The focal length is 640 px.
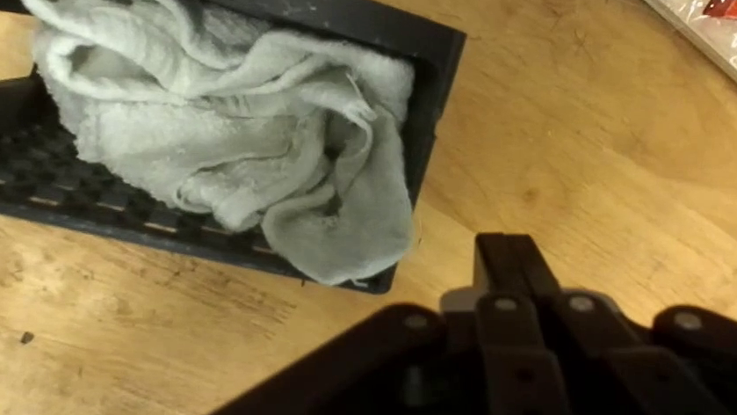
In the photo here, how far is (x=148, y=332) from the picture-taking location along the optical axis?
1.034ft

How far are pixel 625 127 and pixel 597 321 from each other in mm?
242

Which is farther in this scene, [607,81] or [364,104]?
[607,81]

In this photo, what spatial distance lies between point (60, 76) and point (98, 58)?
0.013 metres

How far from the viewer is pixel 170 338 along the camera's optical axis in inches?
12.51

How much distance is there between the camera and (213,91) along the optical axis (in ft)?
0.649

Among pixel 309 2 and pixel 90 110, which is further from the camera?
pixel 90 110

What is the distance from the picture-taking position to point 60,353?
0.310 meters

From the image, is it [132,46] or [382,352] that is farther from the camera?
[132,46]

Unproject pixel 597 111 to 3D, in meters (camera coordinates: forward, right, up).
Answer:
(0.331, 0.120, 0.050)

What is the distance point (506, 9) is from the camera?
12.19 inches

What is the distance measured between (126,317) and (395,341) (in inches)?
9.15

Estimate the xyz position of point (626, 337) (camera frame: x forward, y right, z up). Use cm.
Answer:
(11.5, 4.6, -2.3)

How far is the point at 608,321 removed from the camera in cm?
12.2

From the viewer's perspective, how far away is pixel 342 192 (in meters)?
0.195

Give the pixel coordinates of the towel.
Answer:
[229, 125]

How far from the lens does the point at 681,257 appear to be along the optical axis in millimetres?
362

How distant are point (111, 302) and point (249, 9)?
189mm
